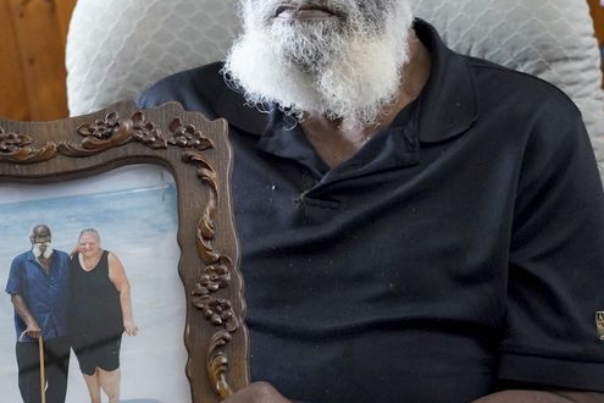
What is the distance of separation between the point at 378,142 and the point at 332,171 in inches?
2.8

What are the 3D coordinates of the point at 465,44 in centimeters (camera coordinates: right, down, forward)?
(25, -24, 133)

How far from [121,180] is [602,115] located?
2.72 feet

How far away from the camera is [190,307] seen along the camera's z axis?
30.2 inches

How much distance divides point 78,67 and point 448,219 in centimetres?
69

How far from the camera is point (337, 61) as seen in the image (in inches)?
43.6

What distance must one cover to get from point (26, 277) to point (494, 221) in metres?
0.51

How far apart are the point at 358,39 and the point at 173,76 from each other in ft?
1.06

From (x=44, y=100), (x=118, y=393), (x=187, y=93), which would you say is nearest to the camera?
(x=118, y=393)

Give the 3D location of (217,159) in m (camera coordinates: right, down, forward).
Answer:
(-0.08, -0.04, 0.82)

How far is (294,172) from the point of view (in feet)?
3.61

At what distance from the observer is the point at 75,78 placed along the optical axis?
55.2 inches

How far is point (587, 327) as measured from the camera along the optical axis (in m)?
0.96

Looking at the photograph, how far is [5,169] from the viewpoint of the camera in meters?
0.81

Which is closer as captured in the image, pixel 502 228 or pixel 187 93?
pixel 502 228

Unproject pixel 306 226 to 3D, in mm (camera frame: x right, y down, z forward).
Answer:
(6, 29, 1037)

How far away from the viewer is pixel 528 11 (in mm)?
1282

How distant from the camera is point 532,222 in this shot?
101cm

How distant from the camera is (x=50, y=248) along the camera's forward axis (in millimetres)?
787

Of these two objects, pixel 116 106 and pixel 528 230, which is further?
pixel 528 230

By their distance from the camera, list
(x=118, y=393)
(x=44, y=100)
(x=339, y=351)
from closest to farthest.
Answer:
1. (x=118, y=393)
2. (x=339, y=351)
3. (x=44, y=100)

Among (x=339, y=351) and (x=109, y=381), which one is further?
(x=339, y=351)

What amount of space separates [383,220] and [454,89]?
209 mm
